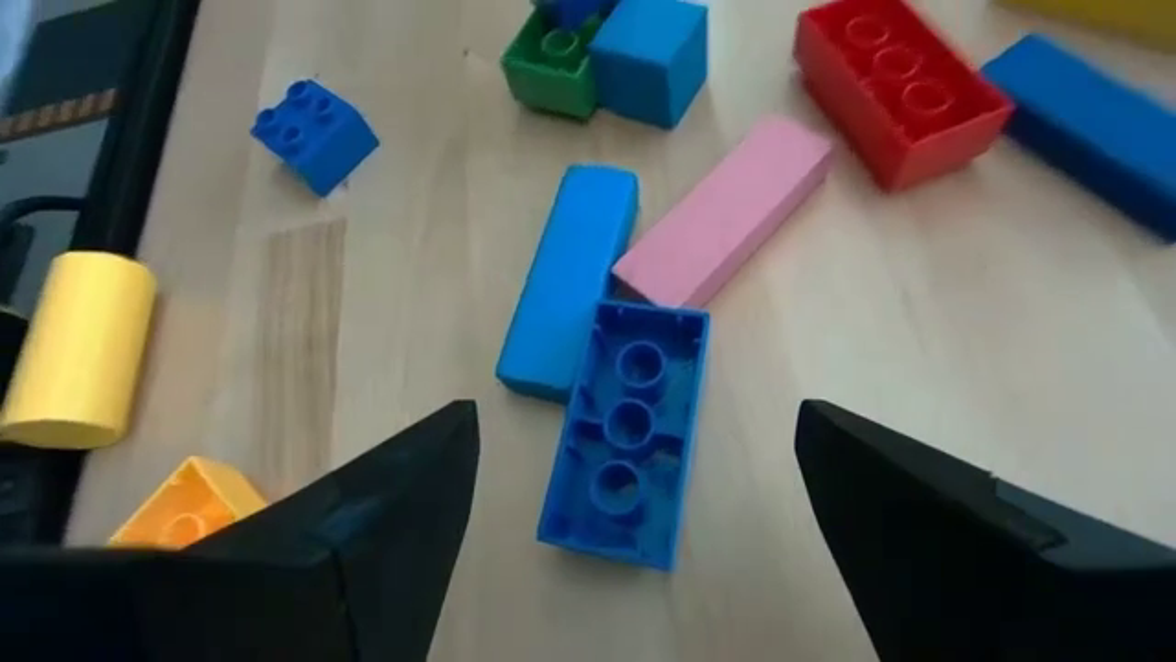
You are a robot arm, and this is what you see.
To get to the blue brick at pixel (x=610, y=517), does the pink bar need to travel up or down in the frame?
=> Down.
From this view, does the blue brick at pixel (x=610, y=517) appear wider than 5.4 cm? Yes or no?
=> No.
